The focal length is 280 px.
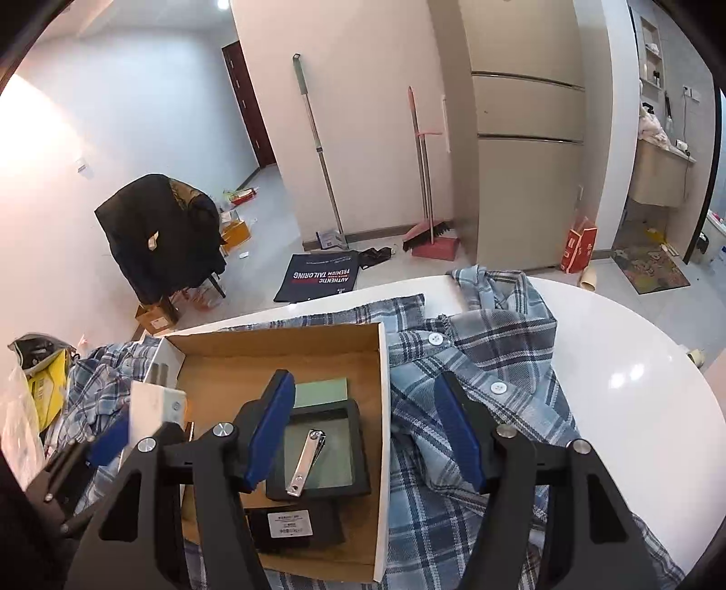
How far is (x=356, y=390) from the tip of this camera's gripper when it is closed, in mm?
96

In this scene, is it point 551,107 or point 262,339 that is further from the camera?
point 551,107

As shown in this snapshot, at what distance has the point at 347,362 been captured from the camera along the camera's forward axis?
23.7cm

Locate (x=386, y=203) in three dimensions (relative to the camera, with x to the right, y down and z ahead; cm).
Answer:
(14.3, -57.4, 152.6)

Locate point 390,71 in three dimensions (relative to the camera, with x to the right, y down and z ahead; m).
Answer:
(0.141, -1.125, 1.006)

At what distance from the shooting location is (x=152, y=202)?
99.4 centimetres

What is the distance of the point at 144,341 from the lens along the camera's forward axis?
0.308 m

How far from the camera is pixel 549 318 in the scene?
19.6cm

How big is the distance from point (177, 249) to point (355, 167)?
1.015 metres

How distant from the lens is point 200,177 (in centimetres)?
238.5

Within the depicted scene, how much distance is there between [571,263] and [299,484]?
1560 millimetres

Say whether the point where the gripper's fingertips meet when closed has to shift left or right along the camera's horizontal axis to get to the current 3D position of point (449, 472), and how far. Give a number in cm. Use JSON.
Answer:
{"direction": "right", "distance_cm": 5.3}

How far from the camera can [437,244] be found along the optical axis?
1.456 metres

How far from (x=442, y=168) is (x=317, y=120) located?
0.707 m

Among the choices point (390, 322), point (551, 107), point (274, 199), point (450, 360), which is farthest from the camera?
point (274, 199)

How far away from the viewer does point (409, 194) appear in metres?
1.484

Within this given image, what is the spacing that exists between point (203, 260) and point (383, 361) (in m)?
1.412

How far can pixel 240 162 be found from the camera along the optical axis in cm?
322.9

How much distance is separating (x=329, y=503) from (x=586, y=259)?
5.372 ft

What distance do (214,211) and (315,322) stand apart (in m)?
1.211

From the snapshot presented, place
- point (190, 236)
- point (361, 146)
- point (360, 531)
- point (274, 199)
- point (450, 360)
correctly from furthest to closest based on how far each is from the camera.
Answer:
point (274, 199) > point (361, 146) > point (190, 236) > point (450, 360) > point (360, 531)

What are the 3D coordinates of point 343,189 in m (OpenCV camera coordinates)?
(-0.104, -0.638, 1.467)

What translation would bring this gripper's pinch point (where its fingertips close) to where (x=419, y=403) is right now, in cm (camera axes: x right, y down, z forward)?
(4.1, 3.8, 6.6)

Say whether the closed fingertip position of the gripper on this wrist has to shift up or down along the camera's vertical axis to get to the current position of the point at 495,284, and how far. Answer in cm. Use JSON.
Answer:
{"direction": "up", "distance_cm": 5.5}

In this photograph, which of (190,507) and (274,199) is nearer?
(190,507)

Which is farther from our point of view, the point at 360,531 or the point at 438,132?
the point at 438,132

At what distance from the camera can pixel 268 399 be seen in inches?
3.56
